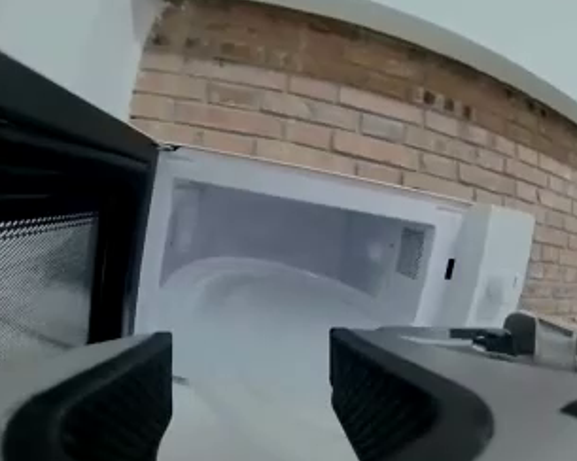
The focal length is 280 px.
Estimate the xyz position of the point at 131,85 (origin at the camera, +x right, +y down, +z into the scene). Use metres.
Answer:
(-0.348, -0.321, 0.527)

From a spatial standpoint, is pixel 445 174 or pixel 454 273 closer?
pixel 454 273

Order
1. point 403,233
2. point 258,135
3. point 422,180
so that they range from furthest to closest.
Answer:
point 422,180, point 258,135, point 403,233

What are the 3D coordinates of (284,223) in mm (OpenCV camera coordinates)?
(-7, -12, 538)

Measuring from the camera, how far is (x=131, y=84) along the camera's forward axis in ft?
1.72

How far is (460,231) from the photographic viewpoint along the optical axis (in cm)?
30.0

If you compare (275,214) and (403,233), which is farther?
(275,214)

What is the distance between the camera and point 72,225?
0.14 m

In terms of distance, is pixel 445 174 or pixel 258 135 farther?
pixel 445 174

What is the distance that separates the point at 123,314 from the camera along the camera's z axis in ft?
0.72

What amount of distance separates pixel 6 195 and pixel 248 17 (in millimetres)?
690

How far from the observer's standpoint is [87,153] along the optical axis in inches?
4.96

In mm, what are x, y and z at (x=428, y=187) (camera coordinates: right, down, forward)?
(355, -100, 692)

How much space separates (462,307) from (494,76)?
72.5 cm

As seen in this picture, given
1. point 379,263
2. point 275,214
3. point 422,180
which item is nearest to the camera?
point 379,263

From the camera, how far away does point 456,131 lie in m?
0.69

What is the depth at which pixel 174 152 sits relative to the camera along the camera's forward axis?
23.9 centimetres

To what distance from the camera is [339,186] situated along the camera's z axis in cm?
26.7

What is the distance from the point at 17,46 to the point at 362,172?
734 mm

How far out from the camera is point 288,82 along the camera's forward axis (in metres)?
0.60

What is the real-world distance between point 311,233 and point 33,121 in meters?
0.49

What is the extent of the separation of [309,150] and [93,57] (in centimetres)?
48.2

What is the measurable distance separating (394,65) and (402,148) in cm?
21.6
